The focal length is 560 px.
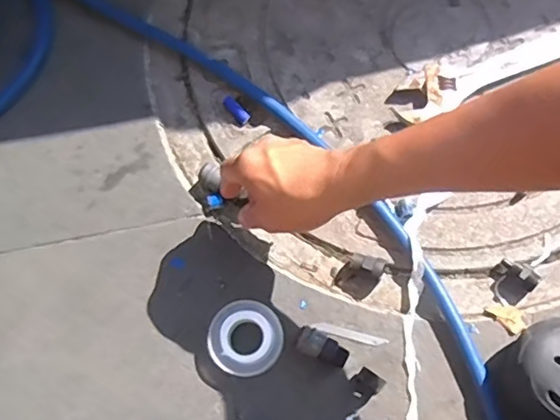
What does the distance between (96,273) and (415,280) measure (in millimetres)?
335

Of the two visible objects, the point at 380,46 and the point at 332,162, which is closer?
the point at 332,162

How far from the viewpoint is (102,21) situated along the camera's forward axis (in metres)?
0.708

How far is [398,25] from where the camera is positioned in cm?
68.6

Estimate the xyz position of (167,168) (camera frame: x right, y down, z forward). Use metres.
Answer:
(-0.126, -0.046, 0.633)

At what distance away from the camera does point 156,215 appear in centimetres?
61.3

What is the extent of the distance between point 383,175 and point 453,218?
220mm

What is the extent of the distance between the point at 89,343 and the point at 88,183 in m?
0.176

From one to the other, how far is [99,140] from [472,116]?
443 millimetres

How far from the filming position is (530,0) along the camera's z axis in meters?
0.681

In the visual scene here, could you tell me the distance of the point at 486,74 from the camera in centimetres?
63.7

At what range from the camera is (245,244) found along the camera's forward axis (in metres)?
0.597

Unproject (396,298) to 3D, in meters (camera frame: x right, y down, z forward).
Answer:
(0.121, 0.092, 0.567)

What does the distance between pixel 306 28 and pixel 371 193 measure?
347 millimetres

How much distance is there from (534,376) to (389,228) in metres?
0.201

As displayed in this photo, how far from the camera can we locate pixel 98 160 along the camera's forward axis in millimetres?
642

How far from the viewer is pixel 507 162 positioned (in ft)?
1.148

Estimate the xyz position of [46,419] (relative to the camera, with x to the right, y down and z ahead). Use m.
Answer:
(-0.227, 0.205, 0.548)

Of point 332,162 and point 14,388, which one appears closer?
point 332,162

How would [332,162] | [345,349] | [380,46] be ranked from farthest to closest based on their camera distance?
[380,46] → [345,349] → [332,162]

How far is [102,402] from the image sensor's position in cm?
55.0

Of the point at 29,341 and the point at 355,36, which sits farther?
the point at 355,36

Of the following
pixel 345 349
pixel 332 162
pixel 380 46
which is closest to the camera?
pixel 332 162
